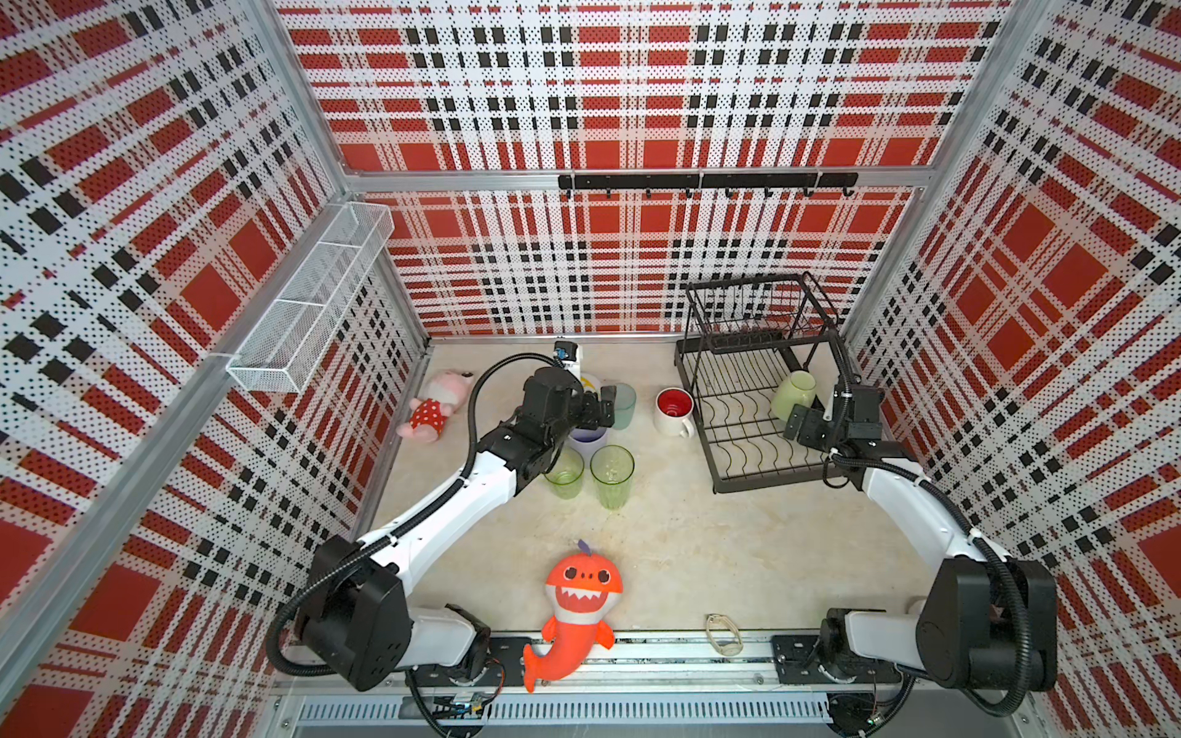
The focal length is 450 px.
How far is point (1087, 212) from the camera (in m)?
0.635
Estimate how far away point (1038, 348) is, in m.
0.711
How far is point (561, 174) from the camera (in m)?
0.898
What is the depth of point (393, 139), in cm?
86.7
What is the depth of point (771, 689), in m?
0.728
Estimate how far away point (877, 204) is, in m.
0.982
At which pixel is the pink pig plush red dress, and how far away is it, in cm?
(430, 413), 100.3 cm
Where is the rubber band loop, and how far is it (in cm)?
(728, 650), 74.4 cm
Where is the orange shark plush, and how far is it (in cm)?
(581, 588), 75.5 cm
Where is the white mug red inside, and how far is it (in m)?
(675, 406), 1.066 m
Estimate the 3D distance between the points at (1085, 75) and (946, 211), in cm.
28.8
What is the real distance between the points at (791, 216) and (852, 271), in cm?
24.2
